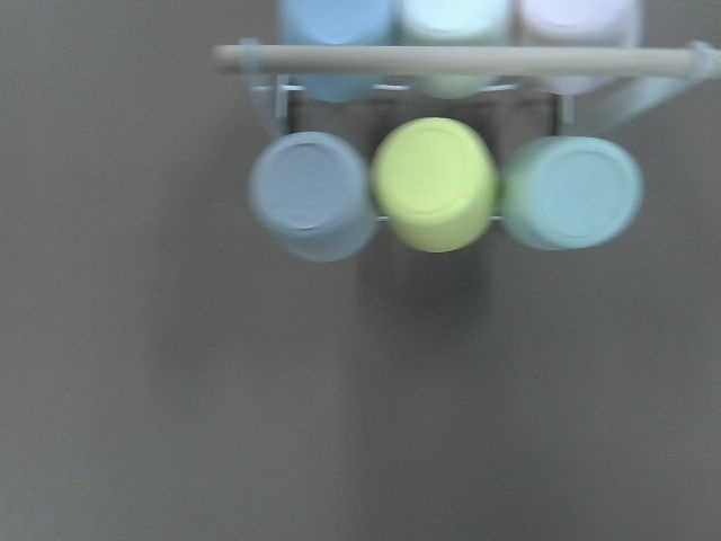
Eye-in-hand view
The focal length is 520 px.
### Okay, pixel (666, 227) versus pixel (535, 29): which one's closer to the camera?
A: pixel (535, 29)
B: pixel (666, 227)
A: pixel (535, 29)

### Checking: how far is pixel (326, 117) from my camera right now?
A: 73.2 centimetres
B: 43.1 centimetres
B: 43.1 centimetres

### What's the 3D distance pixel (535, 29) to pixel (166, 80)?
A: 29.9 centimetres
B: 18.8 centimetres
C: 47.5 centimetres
A: 29.9 centimetres

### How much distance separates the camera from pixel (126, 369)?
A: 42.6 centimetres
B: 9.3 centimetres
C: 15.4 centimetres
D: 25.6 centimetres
A: 42.6 centimetres

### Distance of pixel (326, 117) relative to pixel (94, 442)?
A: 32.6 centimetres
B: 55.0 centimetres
A: 32.6 centimetres

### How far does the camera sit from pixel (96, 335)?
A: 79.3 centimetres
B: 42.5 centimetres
B: 42.5 centimetres

